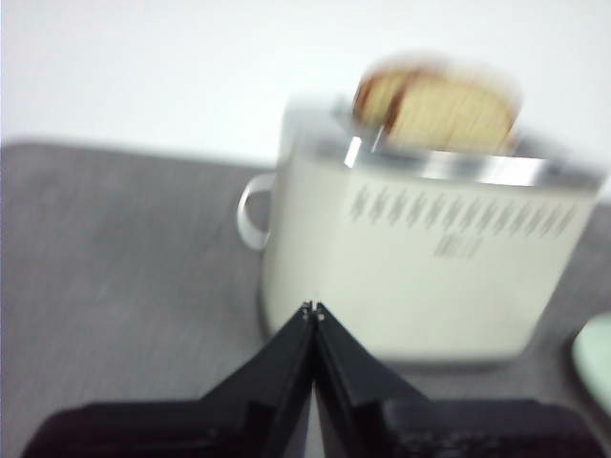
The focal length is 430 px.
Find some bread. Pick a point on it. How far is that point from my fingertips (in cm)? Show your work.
Where the fingertips would meet: at (312, 317), depth: about 13.3 cm
Bread: at (437, 107), depth: about 31.7 cm
Forward = object depth - fingertip depth = 31.7 - 13.3 = 18.4 cm
Right of the fingertips: about 9.1 cm
Down from the fingertips: about -11.6 cm
Distance = sqrt(forward^2 + right^2 + down^2) = sqrt(18.4^2 + 9.1^2 + (-11.6)^2) = 23.6 cm
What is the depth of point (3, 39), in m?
0.637
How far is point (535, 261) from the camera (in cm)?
33.3
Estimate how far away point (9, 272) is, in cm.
40.8
